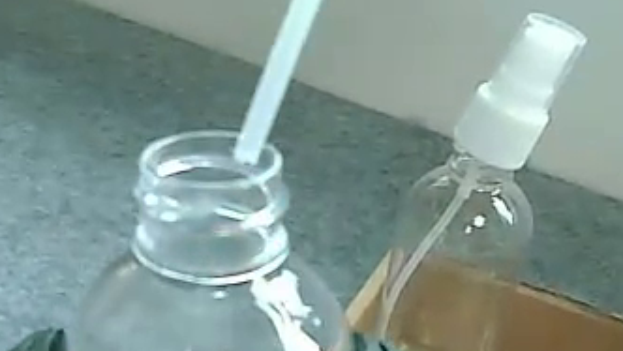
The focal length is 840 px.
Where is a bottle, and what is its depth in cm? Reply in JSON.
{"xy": [462, 237], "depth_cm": 26.3}
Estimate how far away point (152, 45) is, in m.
0.59
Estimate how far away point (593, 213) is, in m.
0.44
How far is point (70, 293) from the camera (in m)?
0.35
